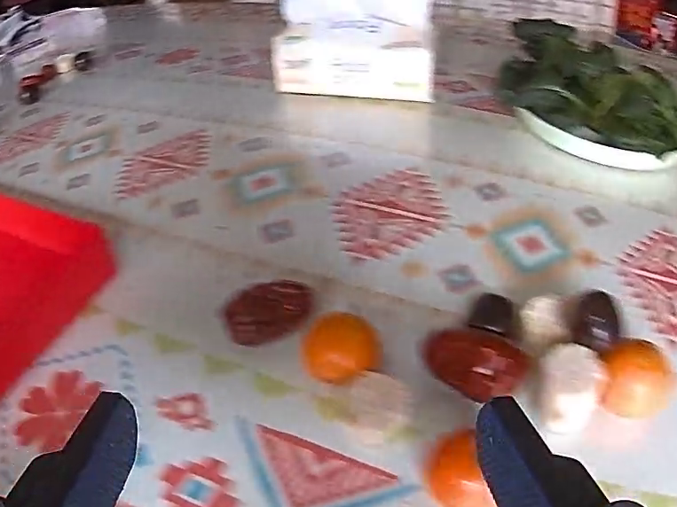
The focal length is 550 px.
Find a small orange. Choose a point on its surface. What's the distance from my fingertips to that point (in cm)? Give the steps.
Where the fingertips would meet: at (307, 405), depth ≈ 12.9 cm
Small orange: at (339, 346), depth ≈ 23.2 cm
Ahead = object depth - fingertip depth = 23.2 - 12.9 = 10.3 cm
Right of the fingertips ≈ 1.4 cm
Down from the fingertips ≈ 0.2 cm
Distance = √(ahead² + right² + down²) = √(10.3² + 1.4² + 0.2²) = 10.4 cm
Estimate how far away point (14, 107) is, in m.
0.559
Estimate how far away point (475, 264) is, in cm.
29.9
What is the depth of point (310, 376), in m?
0.251
